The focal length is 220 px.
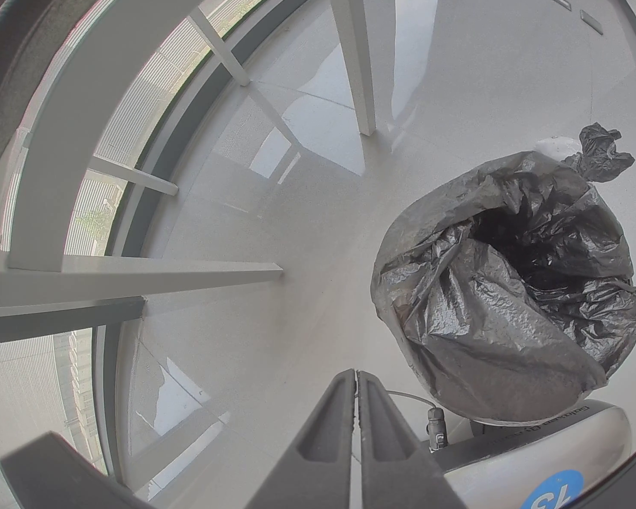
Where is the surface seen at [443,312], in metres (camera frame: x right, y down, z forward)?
(0.062, 0.029, 0.098)

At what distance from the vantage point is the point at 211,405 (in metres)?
0.476

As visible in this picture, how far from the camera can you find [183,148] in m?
0.507

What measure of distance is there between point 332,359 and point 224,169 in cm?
47.0

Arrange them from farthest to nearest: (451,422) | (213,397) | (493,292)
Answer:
(213,397), (451,422), (493,292)

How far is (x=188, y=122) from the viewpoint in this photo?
18.78 inches

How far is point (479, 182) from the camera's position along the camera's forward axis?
0.388 feet

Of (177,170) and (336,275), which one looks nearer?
(336,275)

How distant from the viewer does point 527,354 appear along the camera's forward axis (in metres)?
0.082

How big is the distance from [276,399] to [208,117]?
0.699m

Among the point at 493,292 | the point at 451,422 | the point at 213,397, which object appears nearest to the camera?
the point at 493,292

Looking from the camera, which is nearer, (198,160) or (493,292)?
(493,292)

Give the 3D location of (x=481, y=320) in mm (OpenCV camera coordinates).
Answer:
(83, 34, 93)

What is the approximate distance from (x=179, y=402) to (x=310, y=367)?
17.23 inches

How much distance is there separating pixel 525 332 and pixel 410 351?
0.230 ft

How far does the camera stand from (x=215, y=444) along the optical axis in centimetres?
47.6

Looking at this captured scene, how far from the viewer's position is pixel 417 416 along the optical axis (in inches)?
13.66

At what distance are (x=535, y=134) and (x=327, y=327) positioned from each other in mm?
600

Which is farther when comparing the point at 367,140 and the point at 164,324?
the point at 164,324

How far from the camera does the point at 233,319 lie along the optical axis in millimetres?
459

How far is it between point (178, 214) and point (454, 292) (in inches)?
23.76

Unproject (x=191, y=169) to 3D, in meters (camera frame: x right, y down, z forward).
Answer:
(-0.323, -0.212, 0.511)

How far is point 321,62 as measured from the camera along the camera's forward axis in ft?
1.430
